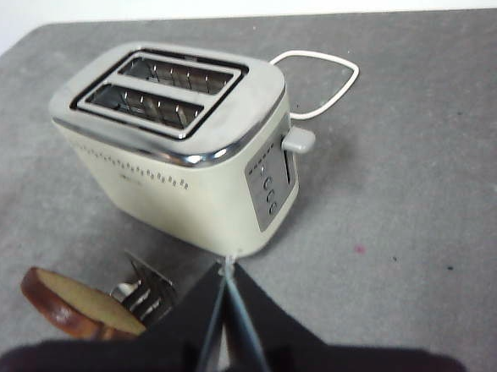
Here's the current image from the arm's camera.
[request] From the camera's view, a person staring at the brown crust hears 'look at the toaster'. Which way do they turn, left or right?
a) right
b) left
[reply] a
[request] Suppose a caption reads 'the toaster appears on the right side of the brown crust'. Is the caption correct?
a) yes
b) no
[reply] a
